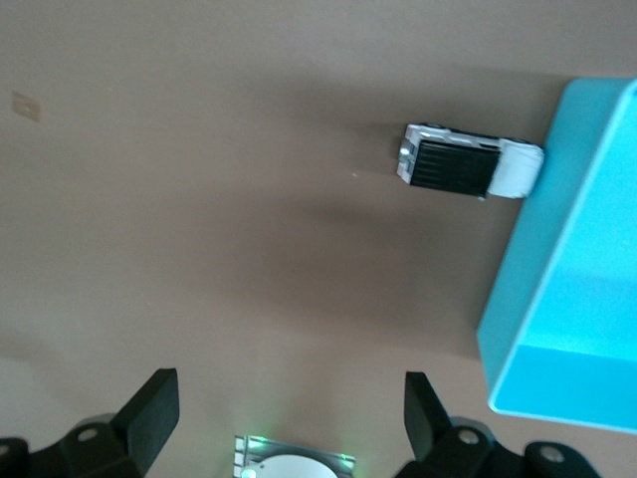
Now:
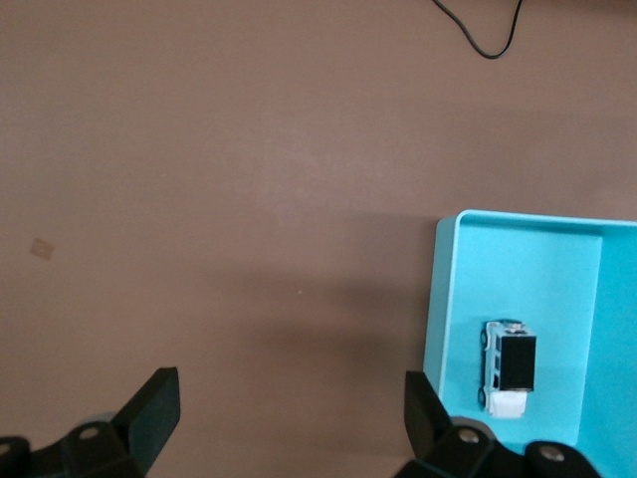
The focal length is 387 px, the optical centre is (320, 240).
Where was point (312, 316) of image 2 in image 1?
[368, 205]
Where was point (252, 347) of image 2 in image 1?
[293, 236]
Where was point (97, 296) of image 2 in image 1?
[105, 169]
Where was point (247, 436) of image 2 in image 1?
[288, 323]
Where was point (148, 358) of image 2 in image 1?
[176, 242]
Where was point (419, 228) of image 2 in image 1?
[536, 92]
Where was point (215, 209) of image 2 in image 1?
[240, 55]
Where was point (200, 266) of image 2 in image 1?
[225, 136]
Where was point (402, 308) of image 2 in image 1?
[487, 202]
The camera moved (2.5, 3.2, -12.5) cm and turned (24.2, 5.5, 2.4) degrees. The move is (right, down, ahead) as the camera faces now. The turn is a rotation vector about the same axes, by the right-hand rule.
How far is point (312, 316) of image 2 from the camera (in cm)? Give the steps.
In image 1: (368, 205)
Lens distortion: small
Corrected for the turn = (368, 205) rotated by (-24.2, -5.5, -2.4) degrees = (334, 372)
Parallax in y = 372 - 316 = 56 px
Pixels from centre = 372 - 240 = 132 px
Depth = (focal length * move down - pixels from centre * move ahead) / parallax = (387 * 3.2 - 132 * (-12.5)) / 56 = (1238.4 - (-1650)) / 56 = 2888.4 / 56 = 51.6 cm
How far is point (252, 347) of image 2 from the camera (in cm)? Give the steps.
In image 1: (293, 236)
Lens distortion: small
Corrected for the turn = (293, 236) rotated by (-24.2, -5.5, -2.4) degrees = (254, 412)
Parallax in y = 412 - 347 = 65 px
Pixels from centre = 412 - 240 = 172 px
Depth = (focal length * move down - pixels from centre * move ahead) / parallax = (387 * 3.2 - 172 * (-12.5)) / 65 = (1238.4 - (-2150)) / 65 = 3388.4 / 65 = 52.1 cm
